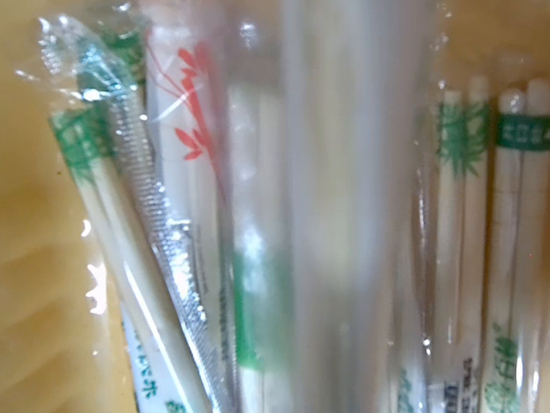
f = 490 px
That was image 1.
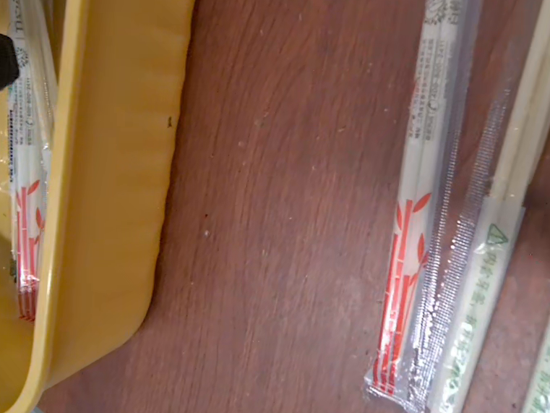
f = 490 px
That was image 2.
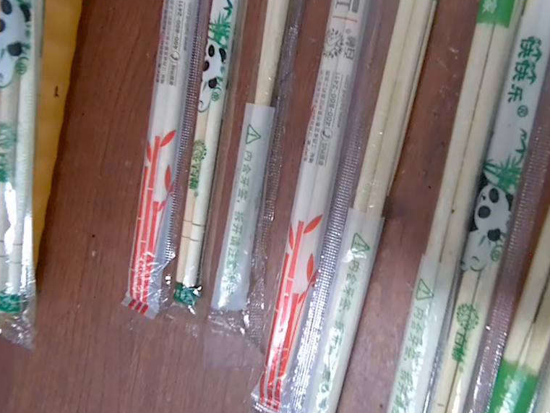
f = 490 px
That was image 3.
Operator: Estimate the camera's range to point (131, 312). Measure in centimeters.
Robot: 22.1 cm
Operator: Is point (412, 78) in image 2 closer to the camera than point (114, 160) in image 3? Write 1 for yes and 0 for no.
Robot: 1
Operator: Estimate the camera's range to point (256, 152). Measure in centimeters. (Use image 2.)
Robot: 20.1 cm
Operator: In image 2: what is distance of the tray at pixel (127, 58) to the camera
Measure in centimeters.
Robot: 18.5 cm
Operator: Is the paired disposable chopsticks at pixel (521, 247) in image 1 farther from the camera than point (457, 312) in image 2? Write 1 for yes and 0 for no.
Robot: 0
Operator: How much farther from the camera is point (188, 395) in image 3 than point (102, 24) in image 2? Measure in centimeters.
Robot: 3.8 cm
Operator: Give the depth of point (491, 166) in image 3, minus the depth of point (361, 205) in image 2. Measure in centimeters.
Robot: -3.4 cm
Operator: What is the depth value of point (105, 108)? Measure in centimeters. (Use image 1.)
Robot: 11.2 cm
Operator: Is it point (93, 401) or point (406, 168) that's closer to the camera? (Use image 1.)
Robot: Point (406, 168)
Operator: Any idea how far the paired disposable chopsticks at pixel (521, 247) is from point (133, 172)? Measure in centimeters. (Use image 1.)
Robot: 8.6 cm
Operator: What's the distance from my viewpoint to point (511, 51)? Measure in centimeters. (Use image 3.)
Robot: 13.8 cm
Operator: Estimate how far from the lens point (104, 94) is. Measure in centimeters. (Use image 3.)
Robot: 21.9 cm
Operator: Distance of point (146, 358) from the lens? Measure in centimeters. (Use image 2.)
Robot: 25.5 cm
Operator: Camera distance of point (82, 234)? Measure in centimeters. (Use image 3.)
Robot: 23.1 cm
